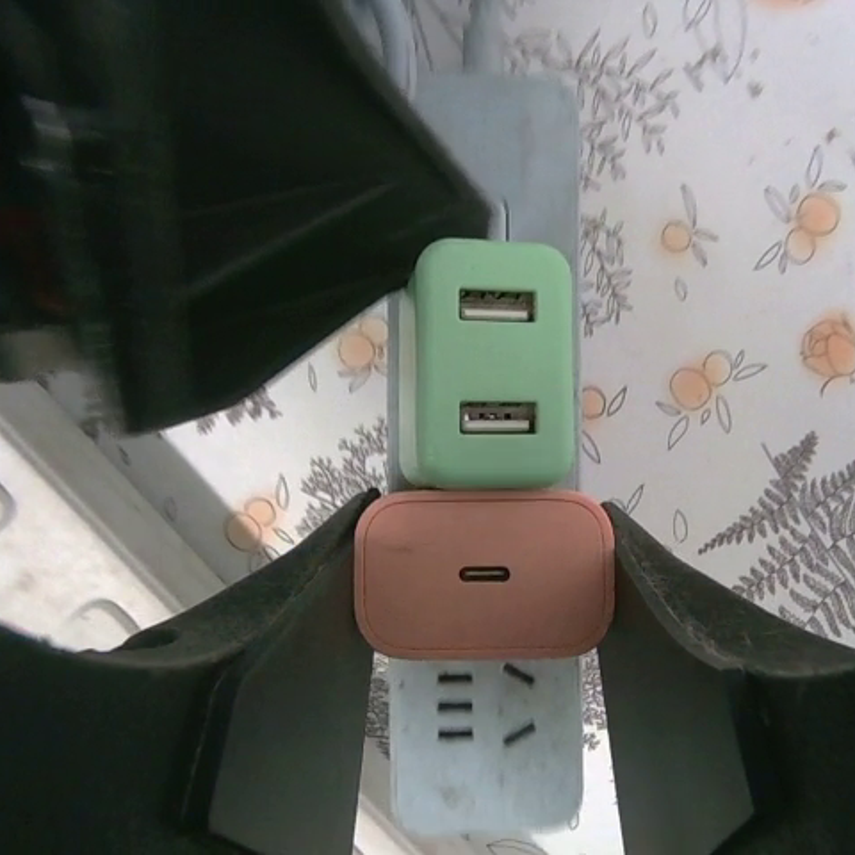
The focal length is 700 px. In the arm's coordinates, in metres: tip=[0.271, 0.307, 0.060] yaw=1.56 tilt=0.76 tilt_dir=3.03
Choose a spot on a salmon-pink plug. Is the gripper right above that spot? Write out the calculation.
Salmon-pink plug: at (483, 574)
Going straight down, the gripper lands at: (488, 514)
Error right in the image ≈ -0.004 m
Error up in the image ≈ -0.001 m
Image right, in the arm's axes = (cos(yaw), sin(yaw)) = (cos(1.56), sin(1.56)) = (0.011, 1.000)
Image up, in the arm's axes = (-sin(yaw), cos(yaw)) = (-1.000, 0.011)
Move = error right · image right + error up · image up = -0.004 · (0.011, 1.000) + (-0.001) · (-1.000, 0.011) = (0.001, -0.004) m
Goal = tip + move = (0.271, 0.307) + (0.001, -0.004) = (0.272, 0.303) m
Length of the move = √(0.001² + (-0.004)²) = 0.004 m
Lined up (within 0.02 m)? 0.004 < 0.02, so yes
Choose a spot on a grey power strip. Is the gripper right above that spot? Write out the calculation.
Grey power strip: at (485, 766)
Going straight down, the gripper lands at: (488, 514)
Error right in the image ≈ -0.001 m
Error up in the image ≈ -0.052 m
Image right, in the arm's axes = (cos(yaw), sin(yaw)) = (cos(1.56), sin(1.56)) = (0.011, 1.000)
Image up, in the arm's axes = (-sin(yaw), cos(yaw)) = (-1.000, 0.011)
Move = error right · image right + error up · image up = -0.001 · (0.011, 1.000) + (-0.052) · (-1.000, 0.011) = (0.052, -0.002) m
Goal = tip + move = (0.271, 0.307) + (0.052, -0.002) = (0.323, 0.305) m
Length of the move = √(0.052² + (-0.002)²) = 0.052 m
Lined up (within 0.02 m)? 0.052 ≥ 0.02, so no
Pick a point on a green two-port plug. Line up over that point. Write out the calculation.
Green two-port plug: at (492, 366)
Going straight down, the gripper lands at: (488, 514)
Error right in the image ≈ -0.002 m
Error up in the image ≈ 0.032 m
Image right, in the arm's axes = (cos(yaw), sin(yaw)) = (cos(1.56), sin(1.56)) = (0.011, 1.000)
Image up, in the arm's axes = (-sin(yaw), cos(yaw)) = (-1.000, 0.011)
Move = error right · image right + error up · image up = -0.002 · (0.011, 1.000) + 0.032 · (-1.000, 0.011) = (-0.032, -0.002) m
Goal = tip + move = (0.271, 0.307) + (-0.032, -0.002) = (0.239, 0.305) m
Length of the move = √((-0.032)² + (-0.002)²) = 0.032 m
Lined up before moving (within 0.02 m)? 0.032 ≥ 0.02, so no
